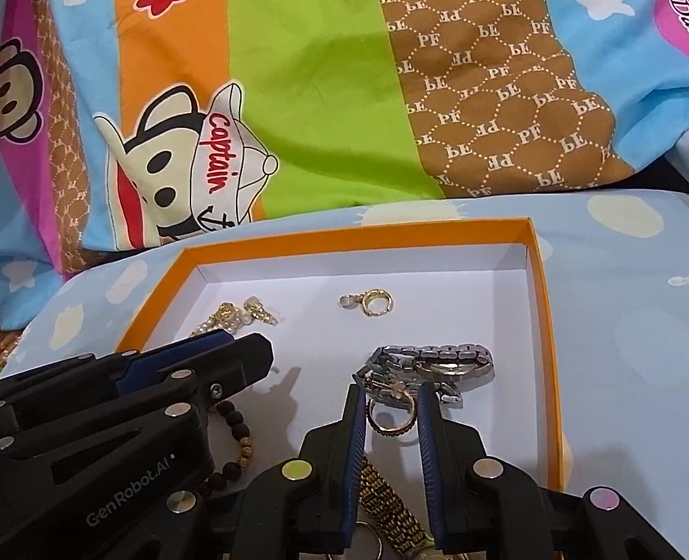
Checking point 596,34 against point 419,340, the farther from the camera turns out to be point 596,34.
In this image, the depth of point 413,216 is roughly 23 cm.
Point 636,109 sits 19 cm from the camera.
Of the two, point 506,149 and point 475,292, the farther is point 506,149.
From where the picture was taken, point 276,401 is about 16 cm away.
